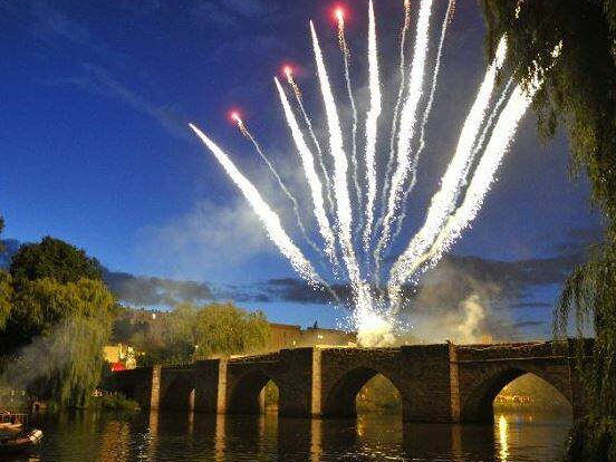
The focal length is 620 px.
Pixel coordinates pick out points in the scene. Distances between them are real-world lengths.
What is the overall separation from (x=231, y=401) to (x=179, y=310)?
14.9 m

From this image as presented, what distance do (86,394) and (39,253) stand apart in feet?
61.1

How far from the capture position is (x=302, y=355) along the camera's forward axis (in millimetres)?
47626

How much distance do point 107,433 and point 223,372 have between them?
945 inches

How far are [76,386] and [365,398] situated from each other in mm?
32374

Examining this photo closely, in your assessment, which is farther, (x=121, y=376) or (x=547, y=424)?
(x=121, y=376)

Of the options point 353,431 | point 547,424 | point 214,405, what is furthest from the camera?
point 214,405

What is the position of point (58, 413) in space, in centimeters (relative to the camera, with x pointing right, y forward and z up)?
(-1845, 4580, -1349)

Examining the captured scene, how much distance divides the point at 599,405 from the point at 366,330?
126 ft

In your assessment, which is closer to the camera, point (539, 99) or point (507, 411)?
point (539, 99)

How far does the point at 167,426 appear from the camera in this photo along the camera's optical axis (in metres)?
38.6

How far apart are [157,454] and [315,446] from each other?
710 centimetres

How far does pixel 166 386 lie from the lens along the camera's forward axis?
63.4 metres

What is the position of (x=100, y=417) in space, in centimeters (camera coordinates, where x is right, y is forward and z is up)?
(-1455, 4358, -1313)

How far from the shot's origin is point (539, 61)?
9425mm

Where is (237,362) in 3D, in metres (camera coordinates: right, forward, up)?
(-6.21, 54.48, -11.46)

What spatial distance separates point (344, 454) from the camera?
2445cm

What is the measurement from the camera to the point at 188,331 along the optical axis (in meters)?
66.7

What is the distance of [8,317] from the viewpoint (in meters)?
43.0

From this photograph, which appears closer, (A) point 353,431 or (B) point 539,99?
(B) point 539,99

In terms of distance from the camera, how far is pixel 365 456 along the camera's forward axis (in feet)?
78.0

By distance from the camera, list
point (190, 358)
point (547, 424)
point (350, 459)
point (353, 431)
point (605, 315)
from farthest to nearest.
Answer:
point (190, 358), point (547, 424), point (353, 431), point (350, 459), point (605, 315)

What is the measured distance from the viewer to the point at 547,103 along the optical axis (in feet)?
32.5
